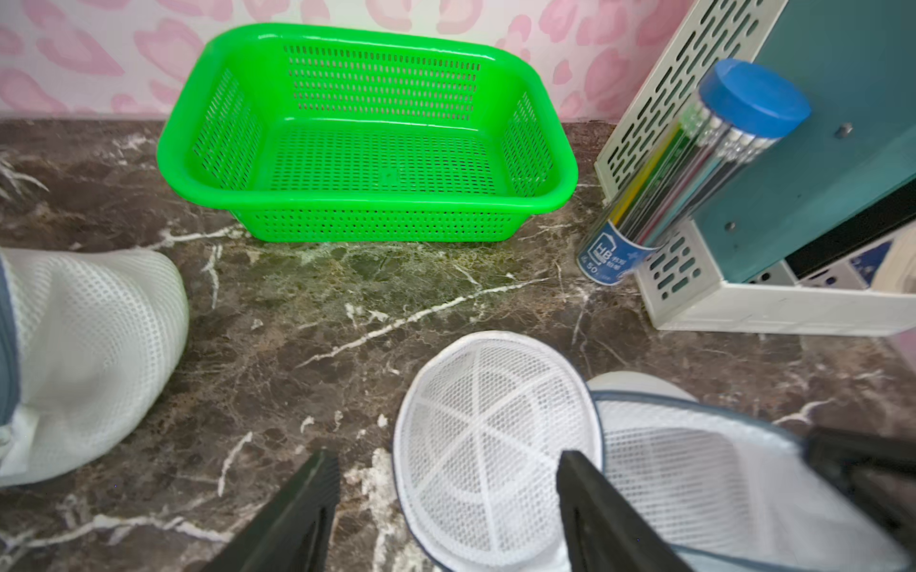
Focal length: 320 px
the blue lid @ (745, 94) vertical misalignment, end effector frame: up by 9.8 cm
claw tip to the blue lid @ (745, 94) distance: 28.4 cm
